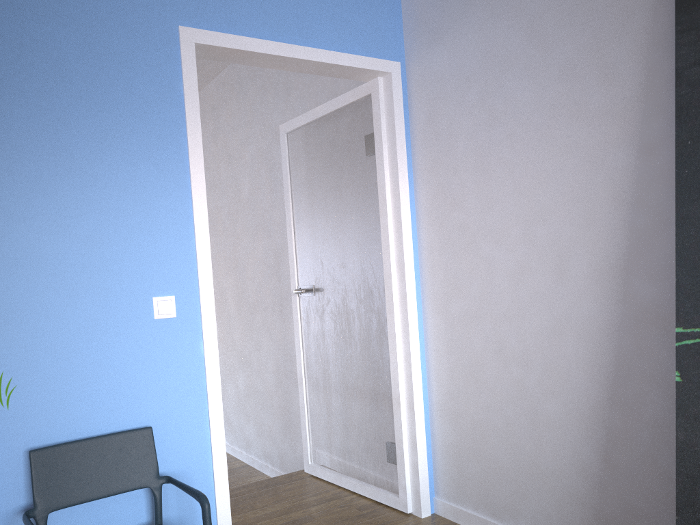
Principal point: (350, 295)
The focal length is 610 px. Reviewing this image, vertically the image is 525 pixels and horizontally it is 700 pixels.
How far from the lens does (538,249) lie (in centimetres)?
226

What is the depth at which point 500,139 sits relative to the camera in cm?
238

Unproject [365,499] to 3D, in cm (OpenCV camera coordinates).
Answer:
(8, 105, 313)

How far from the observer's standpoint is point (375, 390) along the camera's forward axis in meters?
3.03

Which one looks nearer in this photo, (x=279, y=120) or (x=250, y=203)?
(x=279, y=120)

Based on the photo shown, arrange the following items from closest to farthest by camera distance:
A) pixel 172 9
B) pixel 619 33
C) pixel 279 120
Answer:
pixel 619 33 < pixel 172 9 < pixel 279 120

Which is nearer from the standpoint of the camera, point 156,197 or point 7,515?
point 7,515

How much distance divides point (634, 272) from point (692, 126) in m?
0.48

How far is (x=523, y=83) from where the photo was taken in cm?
226

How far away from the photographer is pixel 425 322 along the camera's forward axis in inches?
112

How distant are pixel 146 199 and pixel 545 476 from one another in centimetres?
181

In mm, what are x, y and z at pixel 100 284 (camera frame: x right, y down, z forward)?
(-865, -39, 2102)

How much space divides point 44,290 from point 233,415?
10.6ft

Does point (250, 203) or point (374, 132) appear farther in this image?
point (250, 203)

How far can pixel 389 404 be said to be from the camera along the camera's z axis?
2947 mm

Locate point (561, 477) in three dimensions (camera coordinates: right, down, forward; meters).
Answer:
(0.79, 0.68, 2.25)

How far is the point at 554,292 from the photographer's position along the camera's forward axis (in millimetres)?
2213

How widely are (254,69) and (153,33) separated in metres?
2.10

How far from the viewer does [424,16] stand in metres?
2.69

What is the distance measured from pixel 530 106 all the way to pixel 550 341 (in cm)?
87

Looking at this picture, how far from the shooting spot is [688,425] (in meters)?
1.67

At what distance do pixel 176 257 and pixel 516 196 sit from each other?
1309 millimetres

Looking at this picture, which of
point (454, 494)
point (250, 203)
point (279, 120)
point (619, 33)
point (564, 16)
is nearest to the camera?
point (619, 33)
